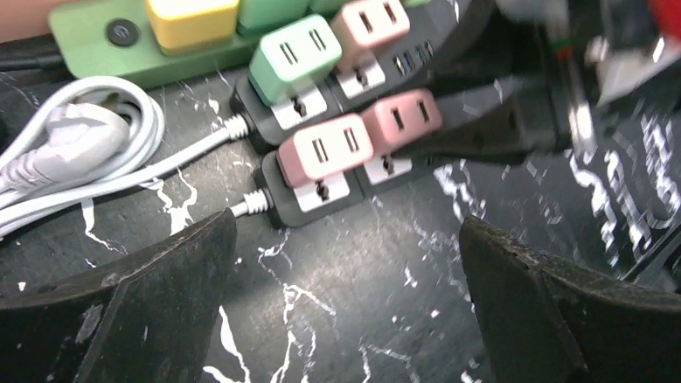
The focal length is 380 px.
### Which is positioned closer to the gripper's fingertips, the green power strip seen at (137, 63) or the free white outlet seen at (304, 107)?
The free white outlet

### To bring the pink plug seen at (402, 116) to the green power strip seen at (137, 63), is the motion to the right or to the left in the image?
Left

